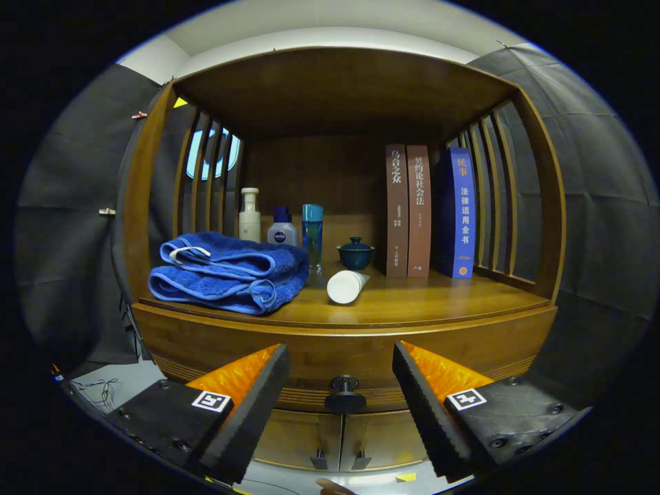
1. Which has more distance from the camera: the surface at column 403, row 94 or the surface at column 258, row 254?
surface at column 403, row 94
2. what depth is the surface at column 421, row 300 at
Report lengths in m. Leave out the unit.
0.26
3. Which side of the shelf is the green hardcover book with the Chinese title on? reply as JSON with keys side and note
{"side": "right", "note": "the book standing furthest right is blue, not green"}
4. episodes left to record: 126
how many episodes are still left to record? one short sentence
There are 126 episodes left to record.
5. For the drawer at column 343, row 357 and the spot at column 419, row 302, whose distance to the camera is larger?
spot at column 419, row 302
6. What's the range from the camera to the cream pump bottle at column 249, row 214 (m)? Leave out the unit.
0.43
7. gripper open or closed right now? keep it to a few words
open, jaws apart
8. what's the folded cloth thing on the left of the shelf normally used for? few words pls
drying off
